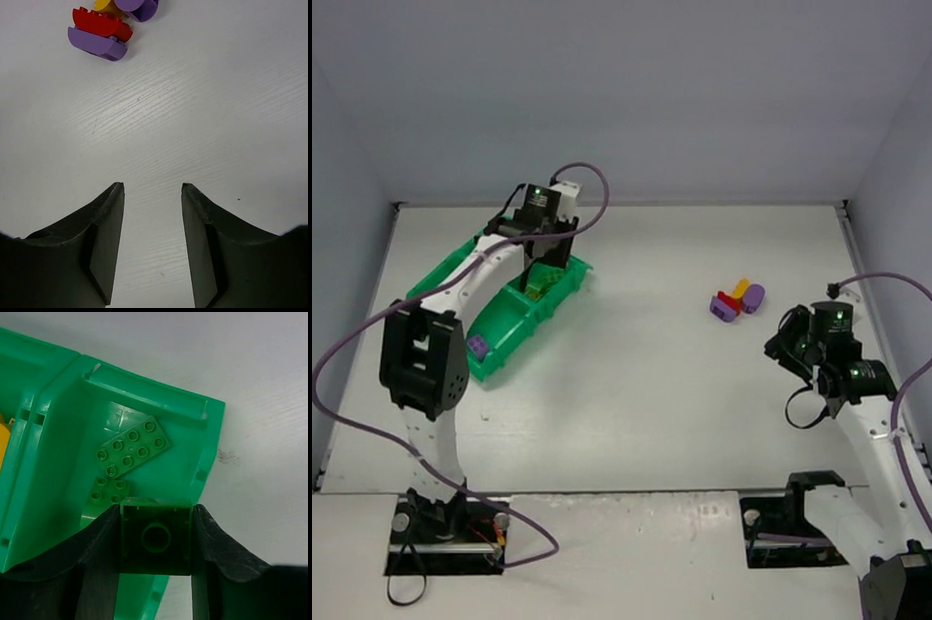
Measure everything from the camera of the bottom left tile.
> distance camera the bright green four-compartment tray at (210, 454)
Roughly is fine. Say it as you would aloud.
eight inches
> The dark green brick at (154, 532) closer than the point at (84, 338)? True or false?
true
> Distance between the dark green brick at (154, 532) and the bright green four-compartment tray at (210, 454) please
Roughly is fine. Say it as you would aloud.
three inches
